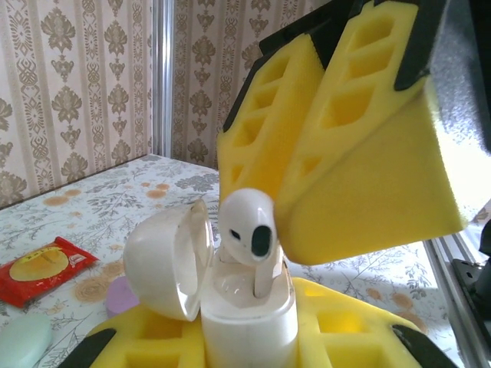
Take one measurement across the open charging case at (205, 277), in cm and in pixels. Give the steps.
Real size: about 4.2 cm
Edge pixels: (142, 222), (294, 355)
Size in pixels = sqrt((294 - 142)^2 + (355 - 222)^2) = 202 px
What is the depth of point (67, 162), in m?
0.626
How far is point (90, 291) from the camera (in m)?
0.364
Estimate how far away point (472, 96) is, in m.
0.063
